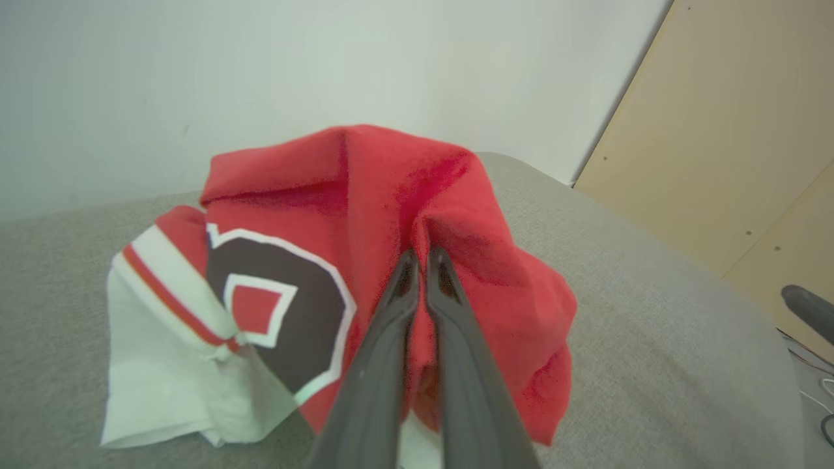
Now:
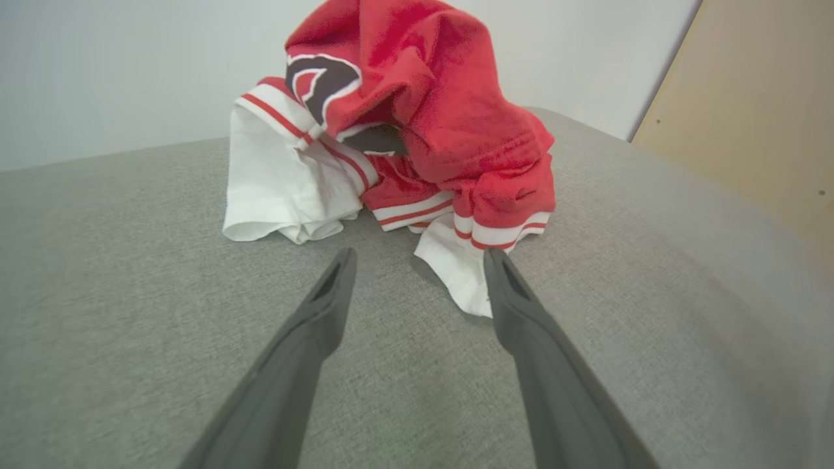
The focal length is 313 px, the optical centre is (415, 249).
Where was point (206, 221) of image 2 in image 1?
[81, 403]
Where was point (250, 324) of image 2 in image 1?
out of view
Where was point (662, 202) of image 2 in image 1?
[644, 293]
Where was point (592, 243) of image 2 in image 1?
[589, 372]
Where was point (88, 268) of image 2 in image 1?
out of view
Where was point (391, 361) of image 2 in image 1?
out of view
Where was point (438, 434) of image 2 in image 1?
out of view
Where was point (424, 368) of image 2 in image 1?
out of view
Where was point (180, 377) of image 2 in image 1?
out of view
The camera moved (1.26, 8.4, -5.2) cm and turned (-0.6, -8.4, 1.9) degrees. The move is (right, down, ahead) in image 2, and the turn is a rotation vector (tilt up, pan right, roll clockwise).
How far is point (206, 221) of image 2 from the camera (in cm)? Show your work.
Match in image 1: (81, 403)
Lens distortion: too large to triangulate
Estimated depth ~ 19.0 cm
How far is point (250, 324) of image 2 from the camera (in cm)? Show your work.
Match in image 1: out of view, so can't triangulate
Estimated depth ~ 14.4 cm
